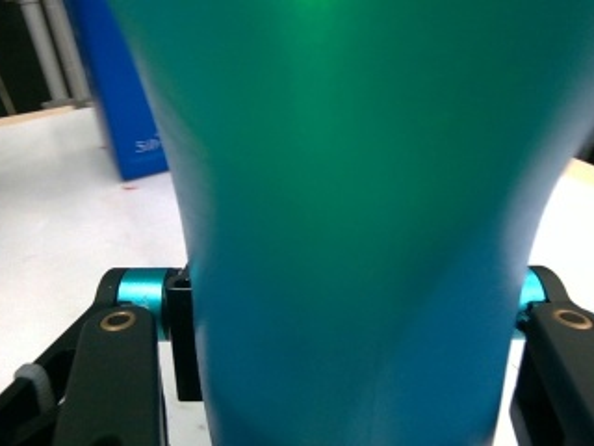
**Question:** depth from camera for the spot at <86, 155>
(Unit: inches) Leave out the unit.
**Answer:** 15.8

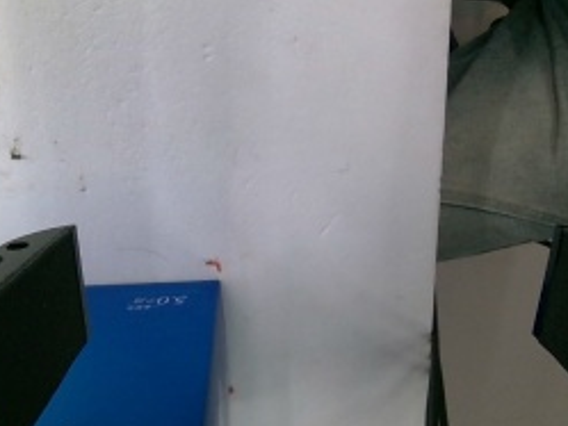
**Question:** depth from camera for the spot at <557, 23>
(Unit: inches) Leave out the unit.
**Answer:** 16.3

